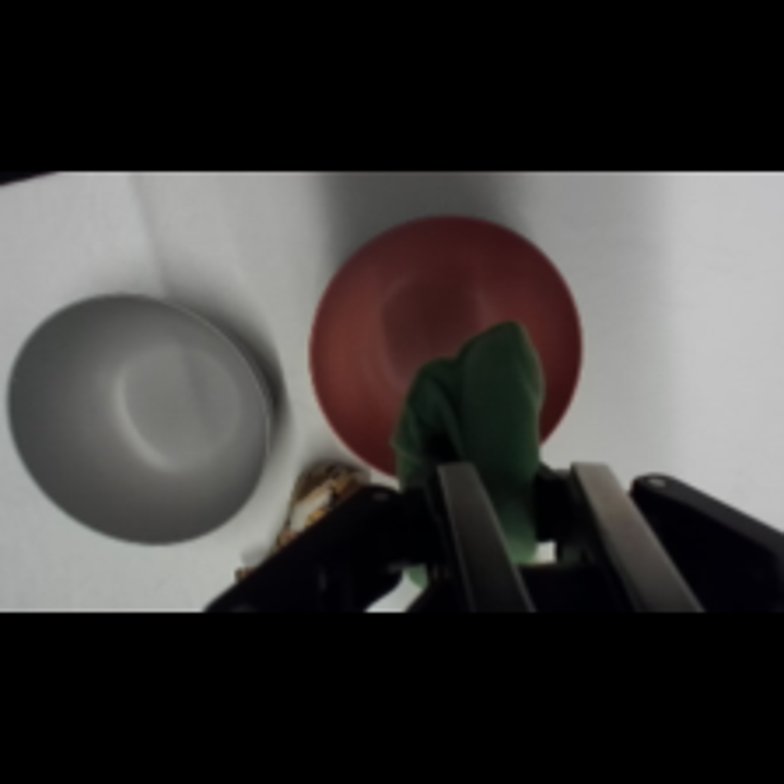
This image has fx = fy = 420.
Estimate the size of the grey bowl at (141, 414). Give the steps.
Physical size ≈ 16.7 cm
Edges: (87, 521), (192, 312)
Size in pixels = √((192 − 87)² + (521 − 312)²) = 234 px
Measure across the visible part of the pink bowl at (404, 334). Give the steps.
Physical size ≈ 17.2 cm
Edges: (313, 367), (576, 308)
Size in pixels = √((576 − 313)² + (367 − 308)²) = 270 px
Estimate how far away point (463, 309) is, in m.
0.32
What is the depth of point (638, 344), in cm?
32.6
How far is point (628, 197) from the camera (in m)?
0.30
